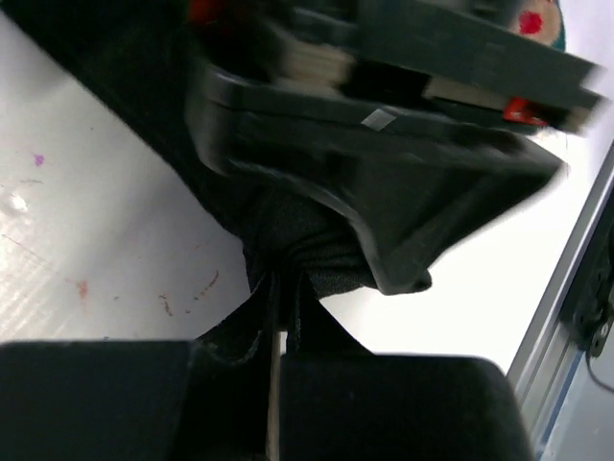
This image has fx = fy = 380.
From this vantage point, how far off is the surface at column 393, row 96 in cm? 7 cm
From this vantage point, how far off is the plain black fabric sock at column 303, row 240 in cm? 14 cm
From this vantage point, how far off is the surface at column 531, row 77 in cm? 7 cm
